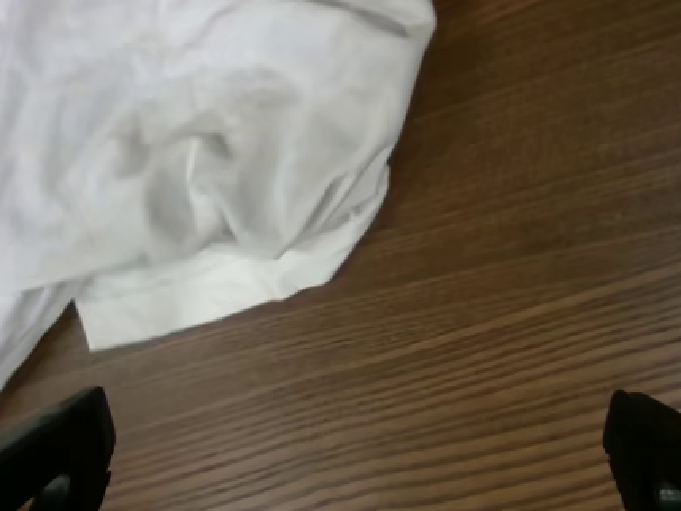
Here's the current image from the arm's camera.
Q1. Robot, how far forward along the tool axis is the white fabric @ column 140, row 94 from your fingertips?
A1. 161 millimeters

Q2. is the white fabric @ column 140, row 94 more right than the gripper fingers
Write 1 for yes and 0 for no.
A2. 0

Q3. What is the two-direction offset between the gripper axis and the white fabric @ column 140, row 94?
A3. left 104 millimeters, up 29 millimeters

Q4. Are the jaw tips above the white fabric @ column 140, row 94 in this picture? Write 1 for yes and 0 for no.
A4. 0

